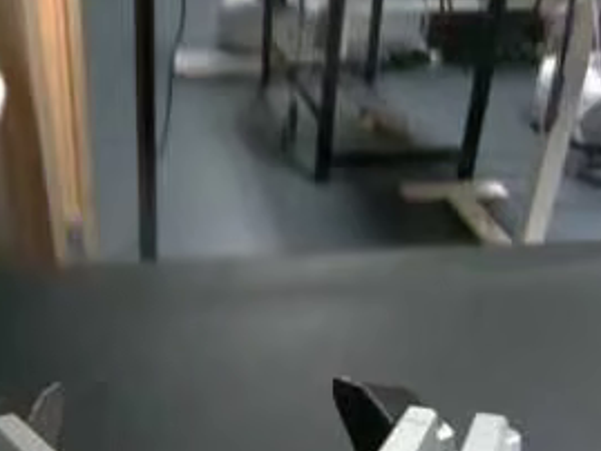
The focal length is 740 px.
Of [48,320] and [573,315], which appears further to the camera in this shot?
[573,315]

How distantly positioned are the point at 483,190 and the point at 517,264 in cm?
195.7

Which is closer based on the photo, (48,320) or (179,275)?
(48,320)

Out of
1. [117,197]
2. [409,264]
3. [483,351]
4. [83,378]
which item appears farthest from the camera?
[117,197]

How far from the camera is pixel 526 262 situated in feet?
1.731

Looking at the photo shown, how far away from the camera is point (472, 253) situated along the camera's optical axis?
1.741ft

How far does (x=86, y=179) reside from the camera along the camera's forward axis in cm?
186.0

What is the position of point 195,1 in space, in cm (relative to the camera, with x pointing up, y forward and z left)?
(143.4, 464.6, 68.0)

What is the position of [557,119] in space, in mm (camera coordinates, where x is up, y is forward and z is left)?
(233, 1729, -551)

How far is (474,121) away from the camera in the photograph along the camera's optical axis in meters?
2.449

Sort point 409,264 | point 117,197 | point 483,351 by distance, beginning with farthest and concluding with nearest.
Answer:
1. point 117,197
2. point 409,264
3. point 483,351

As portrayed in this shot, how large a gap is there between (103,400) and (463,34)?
3.726 metres

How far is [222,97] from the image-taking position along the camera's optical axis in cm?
315.9

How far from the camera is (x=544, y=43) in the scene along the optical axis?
3756 millimetres

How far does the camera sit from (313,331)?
440 millimetres

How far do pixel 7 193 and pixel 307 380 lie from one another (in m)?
0.728

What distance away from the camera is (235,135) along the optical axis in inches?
109.83

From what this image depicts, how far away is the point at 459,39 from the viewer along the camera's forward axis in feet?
12.607

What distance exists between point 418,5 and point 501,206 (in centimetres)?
187.2

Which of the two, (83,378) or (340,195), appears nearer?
(83,378)

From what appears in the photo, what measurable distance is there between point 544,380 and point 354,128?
252.6cm

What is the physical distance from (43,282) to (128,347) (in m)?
0.088

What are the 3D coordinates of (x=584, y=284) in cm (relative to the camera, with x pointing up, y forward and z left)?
(-3.8, 50.8, -17.8)
